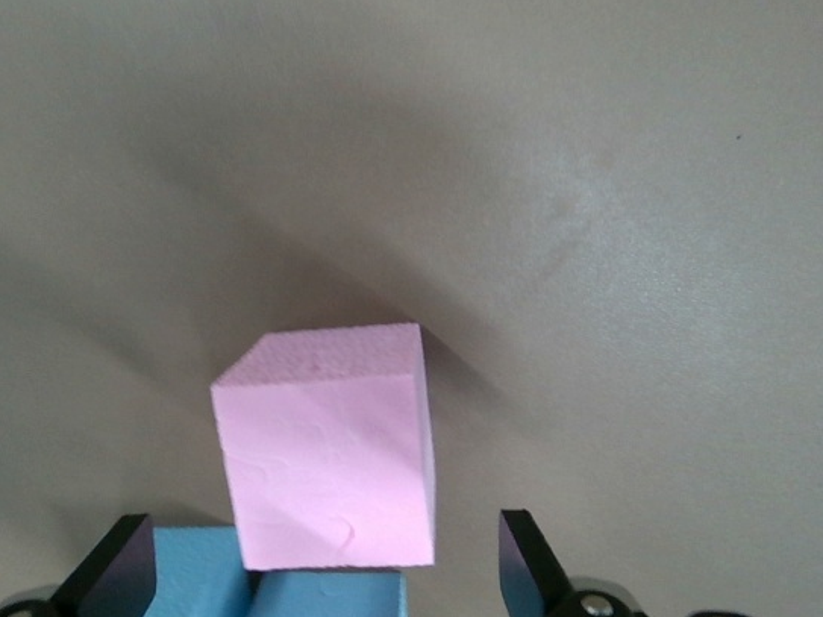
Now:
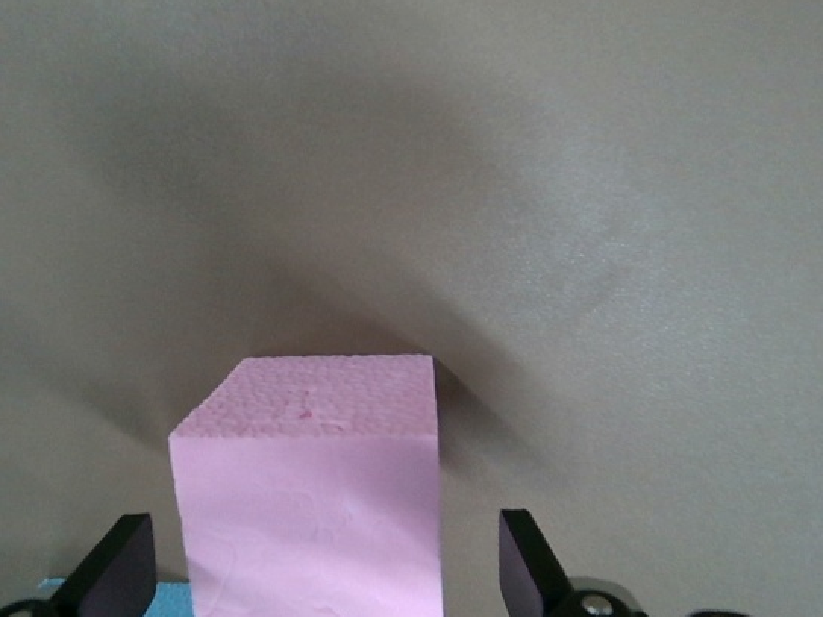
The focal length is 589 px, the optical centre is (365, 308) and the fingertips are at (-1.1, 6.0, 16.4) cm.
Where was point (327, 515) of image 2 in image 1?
[334, 442]
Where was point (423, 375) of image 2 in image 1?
[409, 337]
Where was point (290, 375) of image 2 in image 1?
[303, 343]
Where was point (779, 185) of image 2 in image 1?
[693, 167]
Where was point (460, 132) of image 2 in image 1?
[433, 134]
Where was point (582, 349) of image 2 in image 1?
[542, 311]
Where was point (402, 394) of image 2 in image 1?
[390, 350]
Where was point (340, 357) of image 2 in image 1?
[344, 328]
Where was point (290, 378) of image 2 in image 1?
[303, 345]
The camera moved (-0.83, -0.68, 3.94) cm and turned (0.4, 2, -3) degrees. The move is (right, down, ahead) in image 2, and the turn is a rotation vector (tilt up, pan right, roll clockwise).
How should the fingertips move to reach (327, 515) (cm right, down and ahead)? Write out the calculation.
Match in image 1: (334, 442)
Lens distortion: small
Without the rotation = (334, 442) rotated by (-0.4, -2, 3) degrees = (306, 444)
Disparity in y = 444 - 515 = -71 px
Pixels from centre = 444 - 308 = 136 px
Depth = (focal length · move down - pixels from centre · move ahead) / disparity = (589 · (-0.68) - 136 · 3.94) / (-71) = (-400.52 - 535.84) / (-71) = -936.36 / (-71) = 13.2 cm
Right of the camera = (x - centre x) · depth / focal length = (327 - 365) · 13.2 / 589 = -0.9 cm
Down from the camera = (y - centre y) · depth / focal length = (515 - 308) · 13.2 / 589 = 4.6 cm
Offset = (right, down, depth) - fingertips = (-0.9, 4.6, 13.2) - (-1.1, 6.0, 16.4) = (0.2, -1.4, -3.2) cm
Between the fingers? maybe
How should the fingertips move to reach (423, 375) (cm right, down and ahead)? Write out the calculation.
Match in image 1: (409, 337)
Lens distortion: small
Without the rotation = (409, 337) rotated by (-0.4, -2, 3) degrees = (387, 343)
Disparity in x = 387 - 423 = -36 px
Pixels from centre = 387 - 365 = 22 px
Depth = (focal length · move right - pixels from centre · move ahead) / disparity = (589 · (-0.83) - 22 · 3.94) / (-36) = (-488.87 - 86.68) / (-36) = -575.55 / (-36) = 16.0 cm
Right of the camera = (x - centre x) · depth / focal length = (423 - 365) · 16.0 / 589 = 1.6 cm
Down from the camera = (y - centre y) · depth / focal length = (375 - 308) · 16.0 / 589 = 1.8 cm
Offset = (right, down, depth) - fingertips = (1.6, 1.8, 16.0) - (-1.1, 6.0, 16.4) = (2.7, -4.2, -0.4) cm
Between the fingers? no
